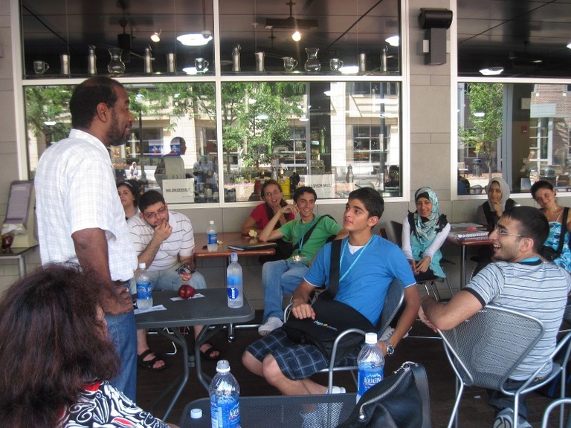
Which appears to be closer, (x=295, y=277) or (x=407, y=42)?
(x=295, y=277)

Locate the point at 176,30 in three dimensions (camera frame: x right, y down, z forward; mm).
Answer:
(-1164, -1967, 5664)

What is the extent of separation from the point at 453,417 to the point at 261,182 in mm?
3692

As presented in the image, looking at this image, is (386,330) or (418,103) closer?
(386,330)

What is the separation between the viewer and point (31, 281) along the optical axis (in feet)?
3.91

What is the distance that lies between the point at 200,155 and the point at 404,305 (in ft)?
11.2

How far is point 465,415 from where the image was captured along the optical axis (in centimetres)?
312

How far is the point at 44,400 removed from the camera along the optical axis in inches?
43.0

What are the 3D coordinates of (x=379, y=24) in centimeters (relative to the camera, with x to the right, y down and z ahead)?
(102, -206, 575)

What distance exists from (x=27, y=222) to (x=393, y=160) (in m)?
3.78

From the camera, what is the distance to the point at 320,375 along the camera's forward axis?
3.92 m

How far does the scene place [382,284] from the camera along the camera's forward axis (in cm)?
279

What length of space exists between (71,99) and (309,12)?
173 inches

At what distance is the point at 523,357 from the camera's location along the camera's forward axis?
2.20 metres

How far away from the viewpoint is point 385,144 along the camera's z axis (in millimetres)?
5840

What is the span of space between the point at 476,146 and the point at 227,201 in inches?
113

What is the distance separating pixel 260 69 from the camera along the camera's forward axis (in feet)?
18.6

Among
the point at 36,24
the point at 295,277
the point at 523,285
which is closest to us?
the point at 523,285

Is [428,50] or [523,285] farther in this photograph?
[428,50]

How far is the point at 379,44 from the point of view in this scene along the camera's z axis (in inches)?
226

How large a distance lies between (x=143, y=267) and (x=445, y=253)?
367cm

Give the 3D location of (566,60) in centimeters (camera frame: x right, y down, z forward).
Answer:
(342, -187, 644)

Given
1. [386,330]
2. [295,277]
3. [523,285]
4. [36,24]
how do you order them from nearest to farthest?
[523,285] → [386,330] → [295,277] → [36,24]
